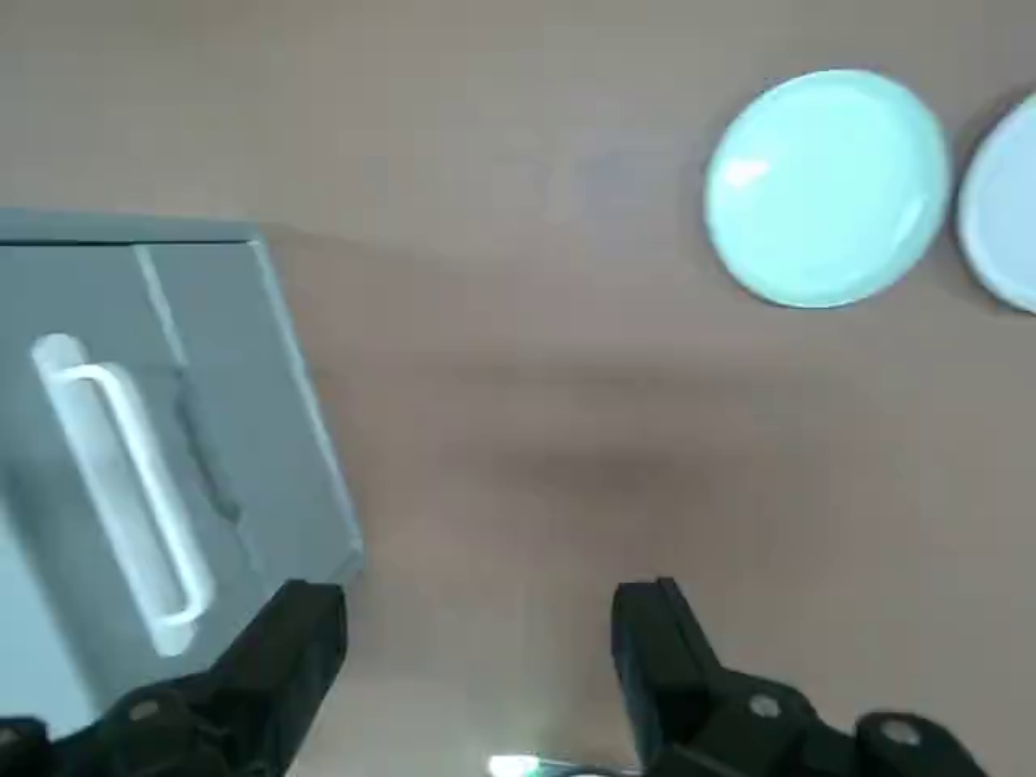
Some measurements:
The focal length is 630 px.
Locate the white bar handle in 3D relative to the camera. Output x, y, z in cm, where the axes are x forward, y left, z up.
(35.6, 23.3, 0.6)
